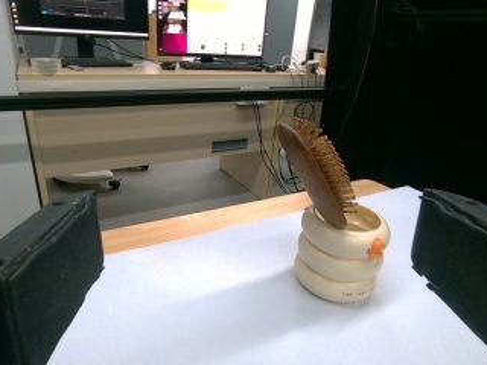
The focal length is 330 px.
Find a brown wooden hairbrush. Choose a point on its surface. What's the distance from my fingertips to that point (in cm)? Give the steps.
Where the fingertips would meet: pixel (249, 204), depth: about 11.4 cm
Brown wooden hairbrush: pixel (315, 160), depth: about 31.8 cm
Forward = object depth - fingertip depth = 31.8 - 11.4 = 20.4 cm
Right of the fingertips: about 8.1 cm
Down from the fingertips: about -2.9 cm
Straight-line distance = sqrt(forward^2 + right^2 + down^2) = sqrt(20.4^2 + 8.1^2 + (-2.9)^2) = 22.1 cm
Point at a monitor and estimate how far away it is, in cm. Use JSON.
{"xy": [210, 29], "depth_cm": 175.3}
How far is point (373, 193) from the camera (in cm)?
72.0
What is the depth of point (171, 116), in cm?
151.3
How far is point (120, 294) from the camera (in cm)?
39.3
